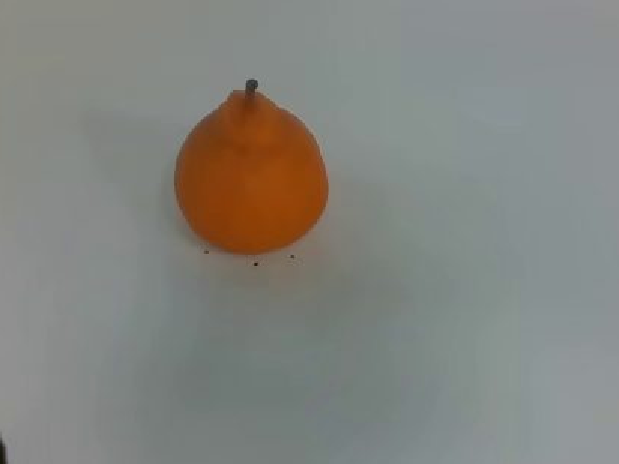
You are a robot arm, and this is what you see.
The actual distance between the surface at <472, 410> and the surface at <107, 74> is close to 32.9 cm.
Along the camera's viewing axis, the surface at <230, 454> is 41.2 cm out.
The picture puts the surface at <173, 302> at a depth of 47.3 cm.
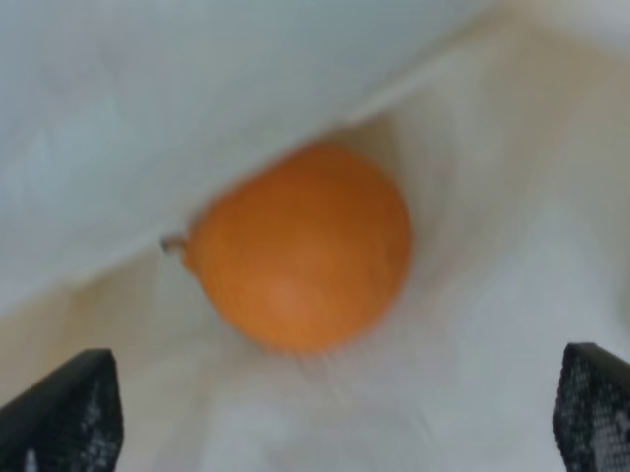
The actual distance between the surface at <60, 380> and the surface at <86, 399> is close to 0.5 cm.
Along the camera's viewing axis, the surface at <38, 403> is 9.2 cm out.
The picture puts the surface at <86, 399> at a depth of 10.1 cm.
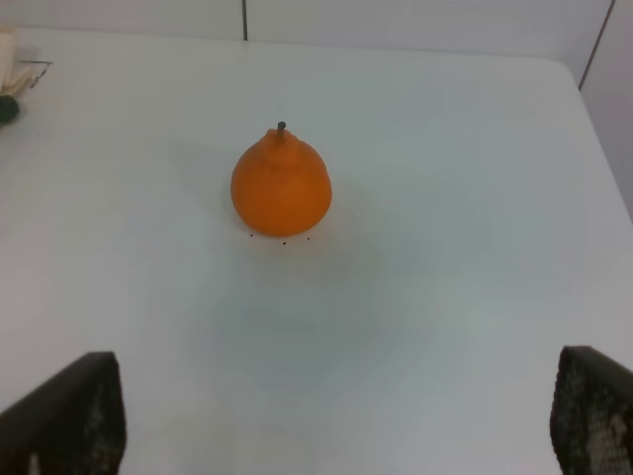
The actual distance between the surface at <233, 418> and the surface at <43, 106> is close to 39.5 cm.
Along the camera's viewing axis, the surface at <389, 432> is 38.7 cm out.
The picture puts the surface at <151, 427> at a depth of 38.4 cm.
